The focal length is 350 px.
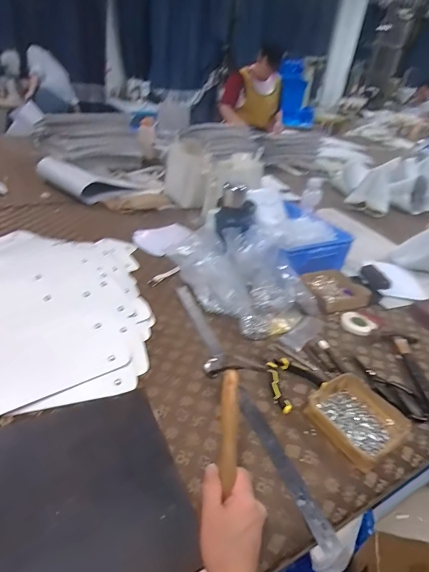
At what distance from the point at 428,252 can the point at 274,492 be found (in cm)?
88.0

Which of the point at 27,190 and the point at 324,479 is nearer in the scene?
the point at 324,479

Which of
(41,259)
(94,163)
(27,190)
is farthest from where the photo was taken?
(94,163)

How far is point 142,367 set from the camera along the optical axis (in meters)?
0.676

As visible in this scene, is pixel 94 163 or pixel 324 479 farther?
pixel 94 163

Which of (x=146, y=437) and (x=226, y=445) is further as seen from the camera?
(x=146, y=437)

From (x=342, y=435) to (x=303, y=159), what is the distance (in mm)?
1751

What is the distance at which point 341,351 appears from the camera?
2.516 ft

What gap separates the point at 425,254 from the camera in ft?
3.504

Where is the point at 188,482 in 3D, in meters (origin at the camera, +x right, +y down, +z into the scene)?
(-0.038, 0.286, 0.511)

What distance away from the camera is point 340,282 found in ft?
3.172

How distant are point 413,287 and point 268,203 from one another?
50.3 centimetres

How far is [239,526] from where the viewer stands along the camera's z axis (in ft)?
1.337

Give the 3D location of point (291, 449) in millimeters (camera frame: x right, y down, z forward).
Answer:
(125, 266, 570)

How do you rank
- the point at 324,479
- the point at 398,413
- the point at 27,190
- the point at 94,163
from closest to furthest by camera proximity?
1. the point at 324,479
2. the point at 398,413
3. the point at 27,190
4. the point at 94,163

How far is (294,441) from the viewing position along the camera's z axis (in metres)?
0.582

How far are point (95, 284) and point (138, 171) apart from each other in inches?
41.77

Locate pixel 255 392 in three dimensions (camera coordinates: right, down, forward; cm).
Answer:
(7.7, 19.9, 65.9)

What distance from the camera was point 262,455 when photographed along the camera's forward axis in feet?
1.832

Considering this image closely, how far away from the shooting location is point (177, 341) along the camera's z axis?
0.762 metres

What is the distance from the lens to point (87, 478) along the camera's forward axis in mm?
504

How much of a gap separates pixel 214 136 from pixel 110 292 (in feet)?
3.911

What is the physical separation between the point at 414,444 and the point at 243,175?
891 mm
